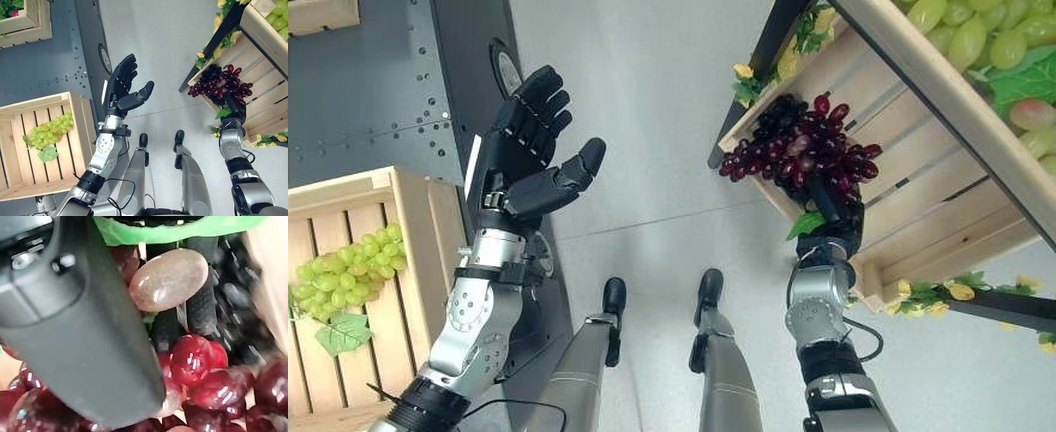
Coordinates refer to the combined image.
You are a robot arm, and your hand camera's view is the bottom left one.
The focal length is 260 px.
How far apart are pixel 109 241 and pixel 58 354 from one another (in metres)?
0.053

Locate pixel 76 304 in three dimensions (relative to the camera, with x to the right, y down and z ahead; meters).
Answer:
(-0.015, -0.004, 0.055)

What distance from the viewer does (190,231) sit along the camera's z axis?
0.091 meters

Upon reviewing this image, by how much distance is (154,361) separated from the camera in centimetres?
8.7

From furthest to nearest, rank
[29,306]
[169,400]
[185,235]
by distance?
1. [169,400]
2. [185,235]
3. [29,306]

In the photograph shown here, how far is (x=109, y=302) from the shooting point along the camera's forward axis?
63 mm

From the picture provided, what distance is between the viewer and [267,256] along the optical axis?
0.186m

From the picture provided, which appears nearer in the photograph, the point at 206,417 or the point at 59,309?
the point at 59,309

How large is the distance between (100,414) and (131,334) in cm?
2.7

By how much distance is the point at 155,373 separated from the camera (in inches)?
3.42

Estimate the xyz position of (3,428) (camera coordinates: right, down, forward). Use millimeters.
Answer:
(-53, 39, 99)

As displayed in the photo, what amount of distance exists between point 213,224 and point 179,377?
2.88 inches

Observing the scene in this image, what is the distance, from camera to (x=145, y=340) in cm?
8.1

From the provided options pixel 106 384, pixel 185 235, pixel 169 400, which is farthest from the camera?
pixel 169 400

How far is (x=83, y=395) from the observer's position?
0.235 feet

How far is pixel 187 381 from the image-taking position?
127mm

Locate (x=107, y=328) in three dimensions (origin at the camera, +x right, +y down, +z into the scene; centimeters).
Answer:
(-0.9, 0.1, 6.3)

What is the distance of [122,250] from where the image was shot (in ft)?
0.351

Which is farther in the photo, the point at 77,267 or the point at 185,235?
the point at 185,235

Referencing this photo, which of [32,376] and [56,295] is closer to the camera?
[56,295]

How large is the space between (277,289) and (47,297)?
190mm
